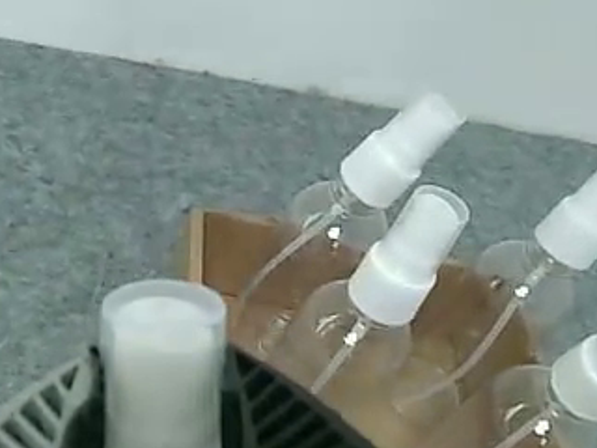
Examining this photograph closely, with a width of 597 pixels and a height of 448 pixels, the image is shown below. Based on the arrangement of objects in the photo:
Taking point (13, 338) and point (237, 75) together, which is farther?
point (237, 75)

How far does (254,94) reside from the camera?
1.831ft

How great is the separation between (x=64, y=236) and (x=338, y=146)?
0.198m

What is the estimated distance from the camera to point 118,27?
1.793ft

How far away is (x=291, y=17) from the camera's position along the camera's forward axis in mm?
556

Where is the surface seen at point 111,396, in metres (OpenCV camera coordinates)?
(-0.029, 0.027, 0.129)

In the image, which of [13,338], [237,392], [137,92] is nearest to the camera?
[237,392]

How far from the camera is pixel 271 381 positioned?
128 mm

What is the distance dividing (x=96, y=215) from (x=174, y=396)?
1.087 feet

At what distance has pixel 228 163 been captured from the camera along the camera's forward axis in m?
0.511

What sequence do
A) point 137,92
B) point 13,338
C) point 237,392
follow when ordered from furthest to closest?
1. point 137,92
2. point 13,338
3. point 237,392

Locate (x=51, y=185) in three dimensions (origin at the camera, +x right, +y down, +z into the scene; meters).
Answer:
(-0.134, -0.021, 0.450)

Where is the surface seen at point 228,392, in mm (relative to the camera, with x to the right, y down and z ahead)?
(-11, 26, 129)

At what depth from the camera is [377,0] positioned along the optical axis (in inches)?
21.78

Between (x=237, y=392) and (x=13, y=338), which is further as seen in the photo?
(x=13, y=338)

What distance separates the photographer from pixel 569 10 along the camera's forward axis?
56.5 centimetres

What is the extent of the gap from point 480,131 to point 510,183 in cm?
4.9

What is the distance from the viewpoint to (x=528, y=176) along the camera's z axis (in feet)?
1.951

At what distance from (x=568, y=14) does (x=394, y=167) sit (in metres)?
0.315

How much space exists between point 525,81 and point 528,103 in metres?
0.021

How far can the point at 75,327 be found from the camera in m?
0.388

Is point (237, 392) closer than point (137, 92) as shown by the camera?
Yes

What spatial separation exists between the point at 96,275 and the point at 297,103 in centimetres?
20.7
